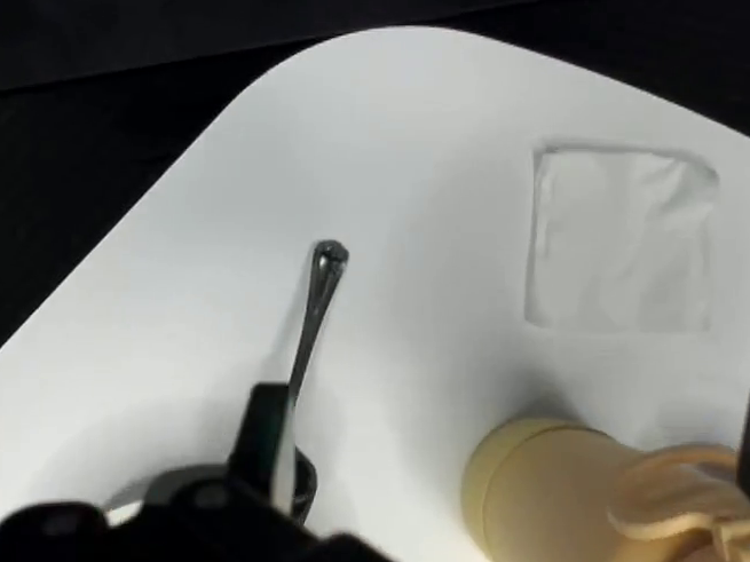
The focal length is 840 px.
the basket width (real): not in this picture
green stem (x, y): no green stem in view
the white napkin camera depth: 19.7 inches
